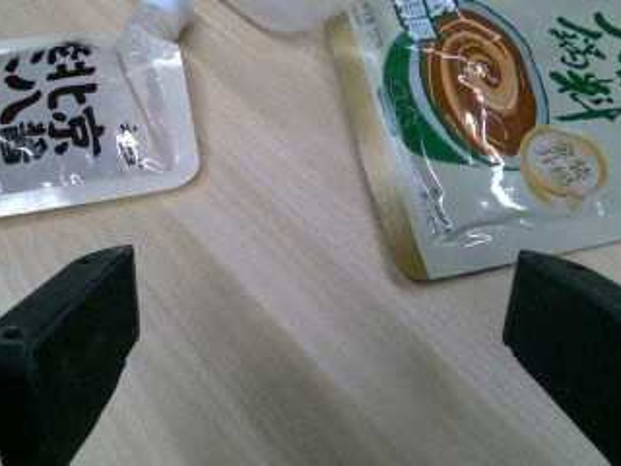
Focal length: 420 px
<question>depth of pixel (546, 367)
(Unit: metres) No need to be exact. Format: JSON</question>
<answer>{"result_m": 0.08}</answer>
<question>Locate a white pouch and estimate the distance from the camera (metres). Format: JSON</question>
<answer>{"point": [14, 127], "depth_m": 0.14}</answer>
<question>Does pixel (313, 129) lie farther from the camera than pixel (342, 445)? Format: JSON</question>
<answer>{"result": true}</answer>
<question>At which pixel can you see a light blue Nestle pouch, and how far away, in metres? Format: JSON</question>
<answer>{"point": null, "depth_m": null}</answer>
